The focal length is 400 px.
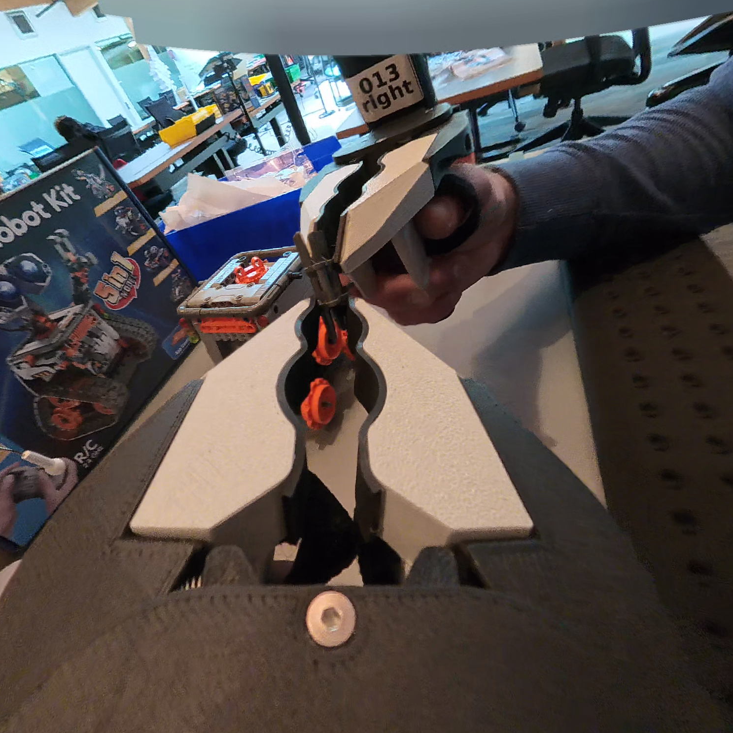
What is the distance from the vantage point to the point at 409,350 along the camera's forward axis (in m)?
0.106

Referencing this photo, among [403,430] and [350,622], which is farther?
[403,430]

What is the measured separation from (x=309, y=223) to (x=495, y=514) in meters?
0.132

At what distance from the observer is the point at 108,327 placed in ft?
1.258

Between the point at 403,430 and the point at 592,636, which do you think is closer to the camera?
the point at 592,636

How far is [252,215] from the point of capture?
49.4 centimetres

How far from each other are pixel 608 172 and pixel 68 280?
46.3cm

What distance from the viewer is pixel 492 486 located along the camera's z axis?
0.073 meters

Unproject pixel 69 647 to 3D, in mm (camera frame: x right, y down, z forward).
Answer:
(-38, 35, 49)

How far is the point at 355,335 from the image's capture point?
12.7cm

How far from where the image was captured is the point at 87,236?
1.200 feet

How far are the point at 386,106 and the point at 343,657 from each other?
10.74 inches

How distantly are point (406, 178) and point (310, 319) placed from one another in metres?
0.080

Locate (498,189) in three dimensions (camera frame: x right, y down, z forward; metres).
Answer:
(0.083, -0.116, 0.258)

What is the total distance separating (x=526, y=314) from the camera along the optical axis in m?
0.351

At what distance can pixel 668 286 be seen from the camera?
29.9 cm

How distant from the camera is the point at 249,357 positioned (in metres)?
0.100

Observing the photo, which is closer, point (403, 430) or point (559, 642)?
point (559, 642)

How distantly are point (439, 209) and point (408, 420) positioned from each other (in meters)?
0.131

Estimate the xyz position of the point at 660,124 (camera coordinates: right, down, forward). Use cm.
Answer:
(21.1, -17.8, 29.7)

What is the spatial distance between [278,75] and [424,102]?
141.9cm
